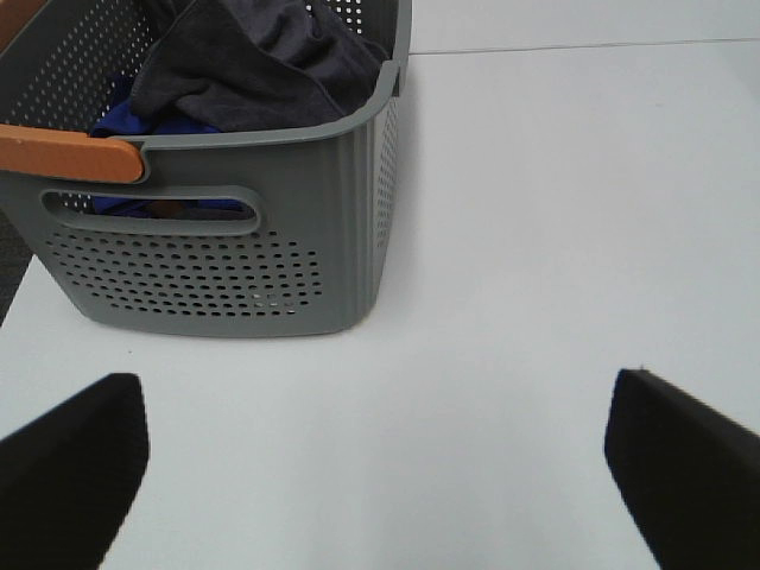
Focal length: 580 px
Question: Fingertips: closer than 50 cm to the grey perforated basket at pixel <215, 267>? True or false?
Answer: True

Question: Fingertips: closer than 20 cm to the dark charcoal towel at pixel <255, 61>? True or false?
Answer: False

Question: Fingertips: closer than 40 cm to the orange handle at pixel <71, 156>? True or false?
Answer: True

